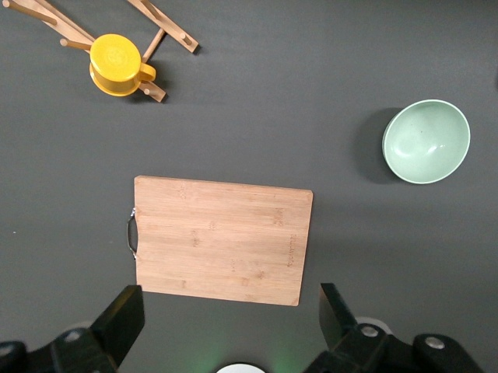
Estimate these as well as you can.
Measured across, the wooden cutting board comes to 32.5 cm.
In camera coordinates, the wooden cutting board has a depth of 57.9 cm.
